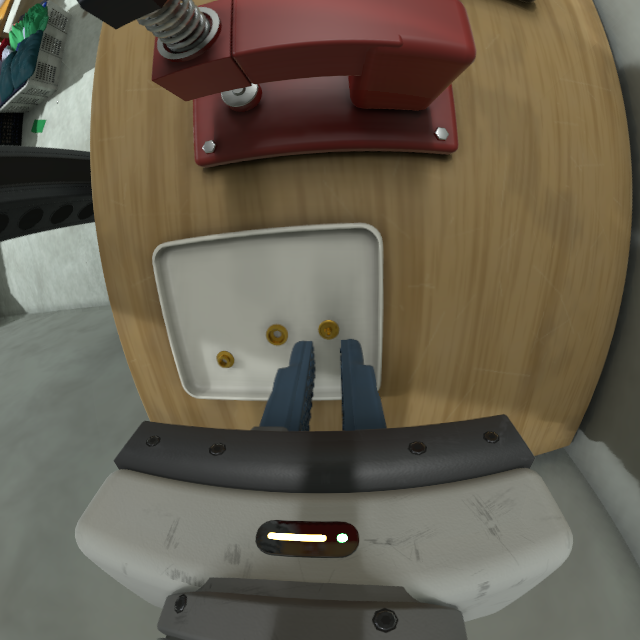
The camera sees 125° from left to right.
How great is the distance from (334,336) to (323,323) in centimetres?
1.2

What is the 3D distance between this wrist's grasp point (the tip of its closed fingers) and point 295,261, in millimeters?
62

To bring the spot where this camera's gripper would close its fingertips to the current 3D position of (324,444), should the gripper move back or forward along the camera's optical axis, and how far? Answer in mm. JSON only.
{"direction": "back", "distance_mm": 93}

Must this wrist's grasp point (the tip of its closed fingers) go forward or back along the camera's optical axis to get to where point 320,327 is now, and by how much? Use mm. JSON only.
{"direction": "forward", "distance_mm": 31}

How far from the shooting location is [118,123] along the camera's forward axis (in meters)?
0.148

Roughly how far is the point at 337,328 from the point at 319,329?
0.039 ft

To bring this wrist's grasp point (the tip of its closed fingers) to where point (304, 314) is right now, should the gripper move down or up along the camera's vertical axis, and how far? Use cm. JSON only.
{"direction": "up", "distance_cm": 2.4}

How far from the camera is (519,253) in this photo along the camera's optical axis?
0.568 feet

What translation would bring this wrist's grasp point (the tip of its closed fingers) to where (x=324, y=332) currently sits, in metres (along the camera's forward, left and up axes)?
(0.033, 0.001, 0.012)

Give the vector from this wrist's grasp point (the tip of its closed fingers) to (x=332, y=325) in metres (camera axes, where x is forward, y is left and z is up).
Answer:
(0.031, -0.004, 0.016)

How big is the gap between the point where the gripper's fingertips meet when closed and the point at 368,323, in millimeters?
45

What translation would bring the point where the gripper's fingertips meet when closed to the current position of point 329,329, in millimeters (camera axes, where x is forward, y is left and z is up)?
(28, -2, 14)

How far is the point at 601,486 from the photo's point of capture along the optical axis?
180mm

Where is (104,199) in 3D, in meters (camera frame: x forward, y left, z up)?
(0.170, 0.165, 0.092)

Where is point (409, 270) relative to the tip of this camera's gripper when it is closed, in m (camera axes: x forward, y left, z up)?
(0.020, -0.054, 0.052)

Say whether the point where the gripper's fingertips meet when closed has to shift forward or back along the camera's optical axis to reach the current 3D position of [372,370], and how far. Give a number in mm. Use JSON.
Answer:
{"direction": "back", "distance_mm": 37}

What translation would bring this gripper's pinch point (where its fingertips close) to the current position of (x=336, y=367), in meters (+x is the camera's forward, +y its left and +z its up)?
(0.044, -0.007, -0.014)

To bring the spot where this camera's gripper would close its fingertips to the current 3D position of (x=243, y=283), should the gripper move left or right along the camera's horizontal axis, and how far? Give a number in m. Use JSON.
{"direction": "left", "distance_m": 0.054}

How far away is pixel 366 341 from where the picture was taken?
198mm

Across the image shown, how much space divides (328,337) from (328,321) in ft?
0.038
